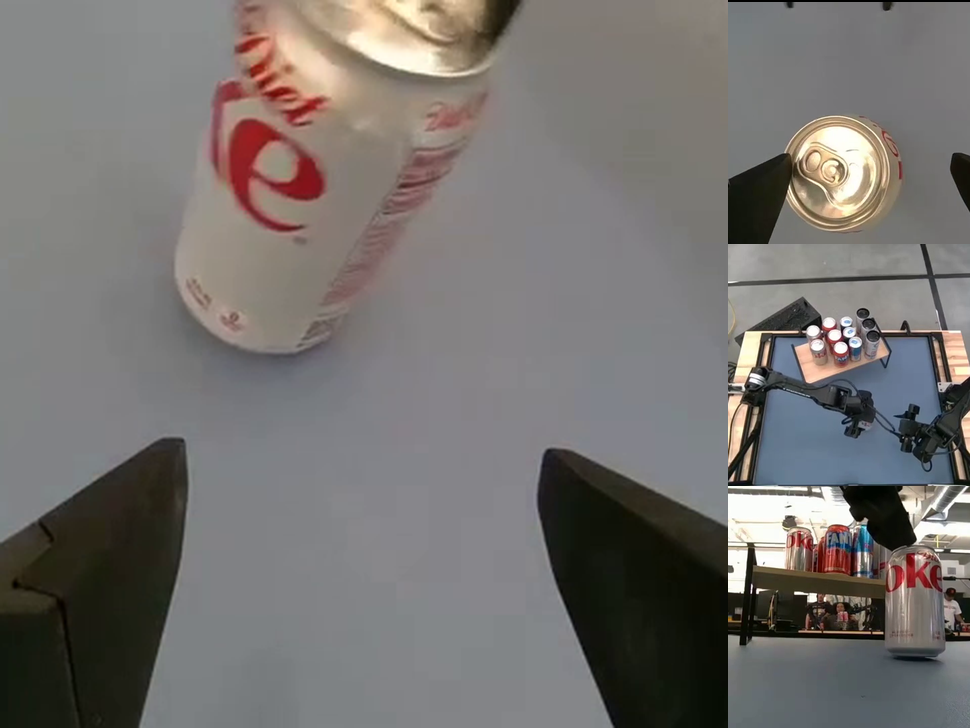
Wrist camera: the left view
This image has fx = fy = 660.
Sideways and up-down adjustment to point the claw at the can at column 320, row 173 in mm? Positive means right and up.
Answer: (-8, 45)
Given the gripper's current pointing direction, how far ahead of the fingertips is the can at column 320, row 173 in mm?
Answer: 62
